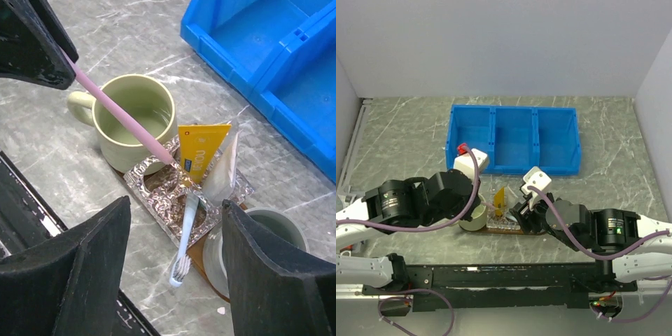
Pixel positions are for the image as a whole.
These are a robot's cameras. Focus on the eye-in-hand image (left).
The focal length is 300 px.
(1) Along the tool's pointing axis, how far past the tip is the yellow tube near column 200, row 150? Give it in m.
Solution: approx. 0.119 metres
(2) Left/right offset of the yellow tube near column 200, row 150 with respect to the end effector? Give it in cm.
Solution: 1.9 centimetres right
